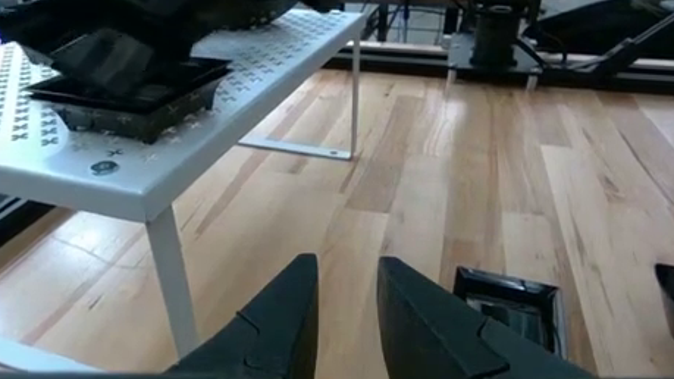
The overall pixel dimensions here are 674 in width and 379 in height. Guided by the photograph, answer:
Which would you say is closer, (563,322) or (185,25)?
(185,25)

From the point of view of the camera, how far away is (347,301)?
304 mm

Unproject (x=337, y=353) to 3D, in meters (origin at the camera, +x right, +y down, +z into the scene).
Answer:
(0.000, 0.093, 0.268)

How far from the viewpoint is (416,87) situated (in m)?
0.677

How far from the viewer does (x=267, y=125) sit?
21.76 inches

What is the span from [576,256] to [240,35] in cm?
29.4

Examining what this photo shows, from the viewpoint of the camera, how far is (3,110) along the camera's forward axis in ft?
0.705

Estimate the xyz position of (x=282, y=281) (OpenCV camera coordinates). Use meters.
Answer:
(-0.010, 0.017, 0.089)

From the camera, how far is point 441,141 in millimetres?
518

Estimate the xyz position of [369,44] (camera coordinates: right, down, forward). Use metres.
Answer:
(0.052, -0.241, 0.799)

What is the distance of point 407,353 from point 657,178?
1.525ft

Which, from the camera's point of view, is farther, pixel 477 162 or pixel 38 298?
pixel 477 162

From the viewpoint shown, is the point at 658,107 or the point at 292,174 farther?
the point at 658,107

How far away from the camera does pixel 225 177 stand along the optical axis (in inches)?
17.52

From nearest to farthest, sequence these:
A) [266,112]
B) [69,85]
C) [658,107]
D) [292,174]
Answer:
[69,85] < [266,112] < [292,174] < [658,107]

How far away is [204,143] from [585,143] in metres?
0.456

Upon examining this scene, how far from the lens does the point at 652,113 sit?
59.2 centimetres

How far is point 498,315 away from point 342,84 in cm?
46.4

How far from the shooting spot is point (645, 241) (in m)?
0.366

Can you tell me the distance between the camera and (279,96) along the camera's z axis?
25.9cm

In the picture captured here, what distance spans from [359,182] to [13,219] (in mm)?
289

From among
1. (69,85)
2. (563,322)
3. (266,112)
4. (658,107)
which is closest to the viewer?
(69,85)

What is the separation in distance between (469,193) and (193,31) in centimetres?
28.5
